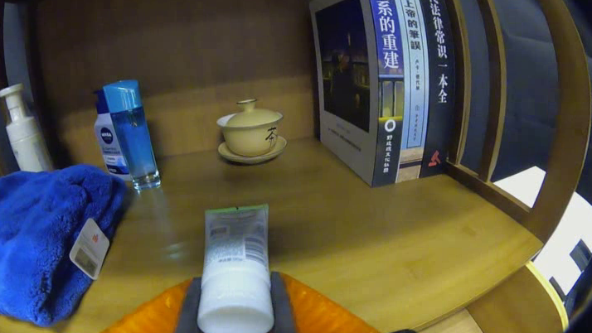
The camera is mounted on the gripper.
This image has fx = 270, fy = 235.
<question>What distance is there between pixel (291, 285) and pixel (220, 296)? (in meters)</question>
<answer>Roughly 0.043 meters in a straight line.</answer>
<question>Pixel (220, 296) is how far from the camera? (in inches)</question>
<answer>I'd estimate 4.4 inches.</answer>
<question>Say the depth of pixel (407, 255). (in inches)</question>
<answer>Looks like 7.2 inches.</answer>
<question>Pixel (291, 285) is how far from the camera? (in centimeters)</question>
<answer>Maybe 13.9 centimeters.</answer>
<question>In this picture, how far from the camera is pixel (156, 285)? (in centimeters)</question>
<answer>The camera is 15.4 centimeters from pixel (156, 285).</answer>
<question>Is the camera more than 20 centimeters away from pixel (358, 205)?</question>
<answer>yes</answer>
